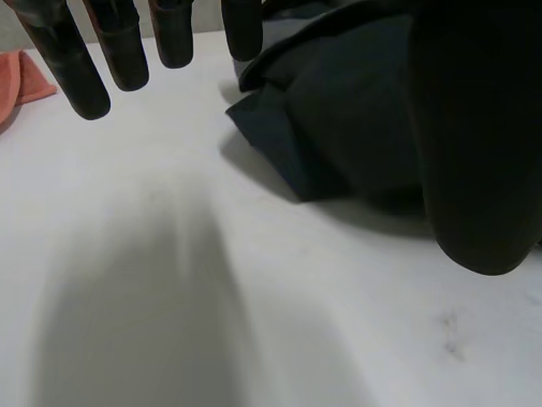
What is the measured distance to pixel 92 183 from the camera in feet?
0.95

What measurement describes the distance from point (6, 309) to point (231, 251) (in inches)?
4.61

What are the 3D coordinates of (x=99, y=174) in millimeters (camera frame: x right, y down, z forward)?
(-125, -21, 300)

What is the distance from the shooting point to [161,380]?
0.592ft

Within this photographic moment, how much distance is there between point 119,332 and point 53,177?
15.6 centimetres

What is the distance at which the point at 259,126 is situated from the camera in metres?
0.30

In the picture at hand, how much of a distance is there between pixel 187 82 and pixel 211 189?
23.3cm

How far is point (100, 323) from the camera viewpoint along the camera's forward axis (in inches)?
7.79

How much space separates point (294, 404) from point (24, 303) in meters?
0.14

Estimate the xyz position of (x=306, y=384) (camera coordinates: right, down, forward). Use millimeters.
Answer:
(16, 80, 187)

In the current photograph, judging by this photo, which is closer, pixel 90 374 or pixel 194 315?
pixel 90 374

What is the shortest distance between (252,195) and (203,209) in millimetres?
36

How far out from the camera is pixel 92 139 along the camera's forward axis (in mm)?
349

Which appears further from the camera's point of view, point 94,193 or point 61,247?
point 94,193

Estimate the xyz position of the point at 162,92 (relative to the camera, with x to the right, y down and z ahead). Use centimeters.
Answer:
(-11.5, -11.8, 44.2)

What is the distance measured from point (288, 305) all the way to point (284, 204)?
0.08 m

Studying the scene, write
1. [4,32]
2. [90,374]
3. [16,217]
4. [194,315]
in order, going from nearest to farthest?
[90,374] → [194,315] → [16,217] → [4,32]

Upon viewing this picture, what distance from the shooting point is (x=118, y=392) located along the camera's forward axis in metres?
0.17

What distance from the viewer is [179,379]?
0.18m

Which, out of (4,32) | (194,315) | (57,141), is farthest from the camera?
(4,32)

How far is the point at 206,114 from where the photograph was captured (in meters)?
0.39

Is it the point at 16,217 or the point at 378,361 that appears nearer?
the point at 378,361

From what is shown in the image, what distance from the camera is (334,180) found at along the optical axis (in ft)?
0.96
